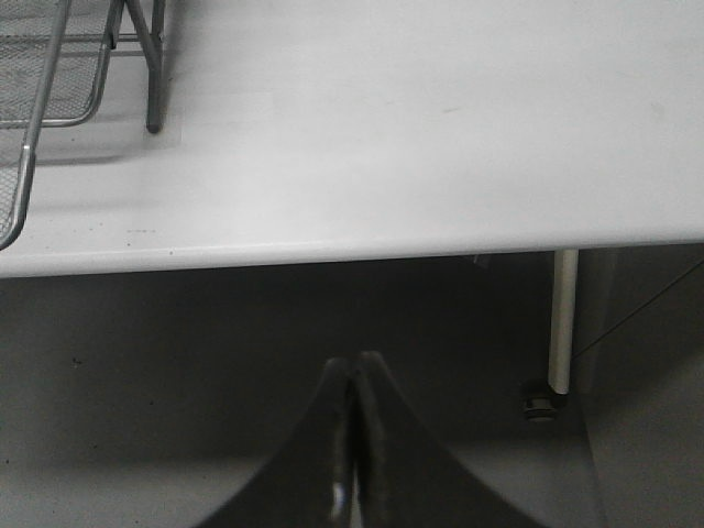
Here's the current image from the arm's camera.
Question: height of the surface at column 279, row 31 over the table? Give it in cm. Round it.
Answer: It's 0 centimeters up.

